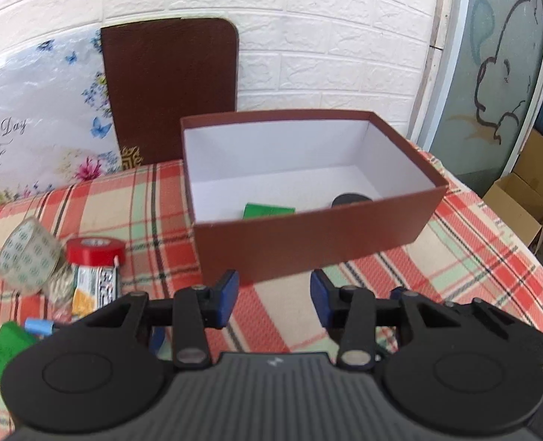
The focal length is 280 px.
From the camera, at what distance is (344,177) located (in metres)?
0.43

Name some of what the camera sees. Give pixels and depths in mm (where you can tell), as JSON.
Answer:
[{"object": "box lid", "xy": [172, 88], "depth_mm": 371}, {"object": "floral bag", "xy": [37, 119]}, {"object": "brown open box", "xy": [309, 245], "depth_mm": 256}, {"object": "printed packet", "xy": [94, 286], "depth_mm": 225}, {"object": "cardboard carton", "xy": [523, 200]}, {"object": "clear tape roll", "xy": [29, 255]}]

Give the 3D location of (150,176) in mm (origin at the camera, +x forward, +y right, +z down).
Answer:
(398, -187, -67)

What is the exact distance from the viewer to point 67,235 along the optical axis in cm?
29.9

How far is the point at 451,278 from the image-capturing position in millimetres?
303

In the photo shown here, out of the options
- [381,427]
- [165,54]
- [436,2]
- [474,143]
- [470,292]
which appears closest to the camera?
[381,427]

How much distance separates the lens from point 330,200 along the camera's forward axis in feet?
1.28

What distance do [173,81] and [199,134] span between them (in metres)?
0.12

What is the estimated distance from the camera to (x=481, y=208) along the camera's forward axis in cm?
40.9

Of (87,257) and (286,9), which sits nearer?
(87,257)

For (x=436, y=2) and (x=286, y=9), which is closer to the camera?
(x=286, y=9)

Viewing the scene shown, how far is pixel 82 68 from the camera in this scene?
0.946ft

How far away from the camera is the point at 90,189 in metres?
0.37

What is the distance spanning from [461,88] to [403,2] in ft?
1.13

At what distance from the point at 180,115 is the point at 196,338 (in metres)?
0.41

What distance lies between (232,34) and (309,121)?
0.18m

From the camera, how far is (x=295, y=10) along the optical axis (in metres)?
0.37

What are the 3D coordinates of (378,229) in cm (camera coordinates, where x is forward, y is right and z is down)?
(27.9, 11.3, 1.0)
